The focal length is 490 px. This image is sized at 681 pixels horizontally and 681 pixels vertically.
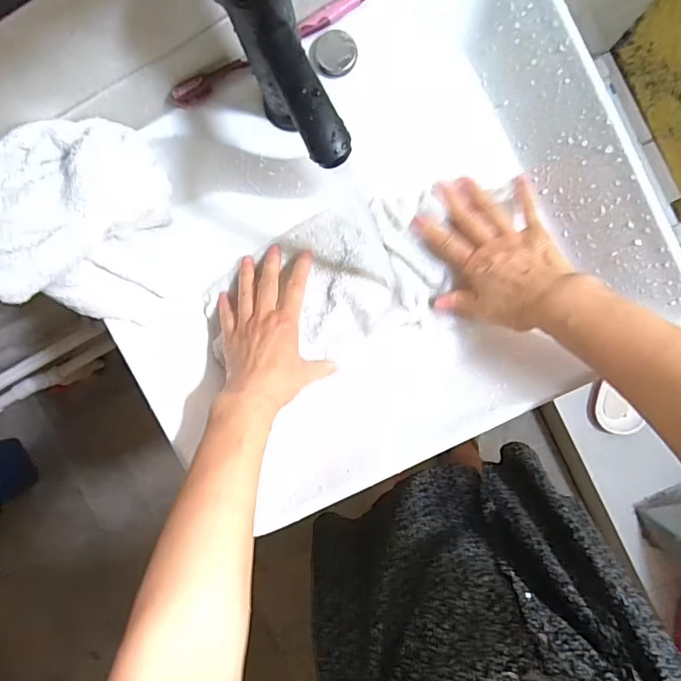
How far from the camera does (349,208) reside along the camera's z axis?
0.520 m

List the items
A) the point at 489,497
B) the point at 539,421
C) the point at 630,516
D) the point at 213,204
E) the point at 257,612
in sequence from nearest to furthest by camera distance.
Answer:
the point at 213,204
the point at 489,497
the point at 630,516
the point at 539,421
the point at 257,612

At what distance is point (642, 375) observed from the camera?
0.333m

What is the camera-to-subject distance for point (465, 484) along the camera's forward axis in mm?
873

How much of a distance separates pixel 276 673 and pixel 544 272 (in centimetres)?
143.9

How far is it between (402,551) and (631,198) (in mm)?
543

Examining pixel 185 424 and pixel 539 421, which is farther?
pixel 539 421

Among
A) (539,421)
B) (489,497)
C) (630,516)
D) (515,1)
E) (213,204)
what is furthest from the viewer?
(539,421)

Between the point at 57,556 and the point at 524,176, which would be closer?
the point at 524,176

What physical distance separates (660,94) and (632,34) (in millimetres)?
121

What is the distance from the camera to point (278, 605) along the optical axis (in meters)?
1.456

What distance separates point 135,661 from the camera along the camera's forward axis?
28.0 centimetres

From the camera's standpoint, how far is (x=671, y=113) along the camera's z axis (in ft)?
2.973

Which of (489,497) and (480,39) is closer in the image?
(480,39)

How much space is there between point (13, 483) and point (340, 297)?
4.525 ft

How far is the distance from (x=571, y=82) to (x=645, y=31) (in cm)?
66.2

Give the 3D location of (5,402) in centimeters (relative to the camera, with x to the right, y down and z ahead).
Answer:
(-72.8, 13.3, 105.2)

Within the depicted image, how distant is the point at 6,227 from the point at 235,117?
199mm

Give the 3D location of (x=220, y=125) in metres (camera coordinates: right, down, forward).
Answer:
(-0.104, -0.187, 0.423)

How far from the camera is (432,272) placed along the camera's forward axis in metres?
0.520

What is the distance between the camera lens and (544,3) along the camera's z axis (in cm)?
40.3

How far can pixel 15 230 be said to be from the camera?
1.188ft

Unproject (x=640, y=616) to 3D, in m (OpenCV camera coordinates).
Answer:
(0.341, 0.313, 0.553)
